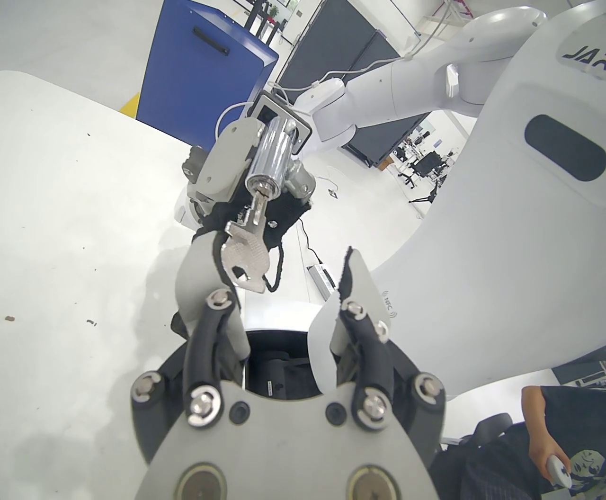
viewer distance to the surface at (419, 186) (meters) = 5.149
range to the surface at (437, 71) (meters) = 0.313
estimated 3D distance, the surface at (75, 467) to the surface at (252, 21) (meters) = 3.009
distant one of the surface at (252, 21), the surface at (75, 467) = surface at (252, 21)
